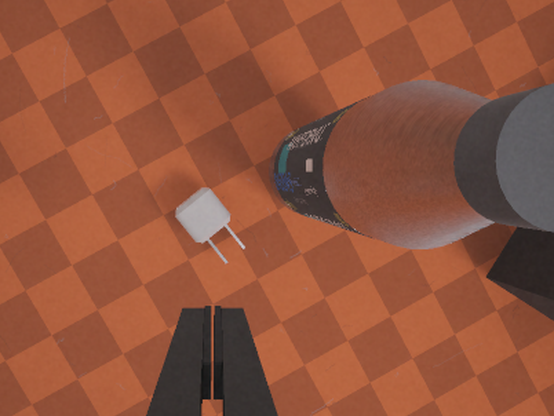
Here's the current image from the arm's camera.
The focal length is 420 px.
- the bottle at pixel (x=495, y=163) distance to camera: 89 mm.
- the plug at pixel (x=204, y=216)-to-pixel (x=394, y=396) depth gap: 61 mm.
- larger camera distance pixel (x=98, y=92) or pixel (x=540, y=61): Pixel (x=540, y=61).
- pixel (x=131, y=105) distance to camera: 230 mm.
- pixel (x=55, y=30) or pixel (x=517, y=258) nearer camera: Pixel (x=55, y=30).
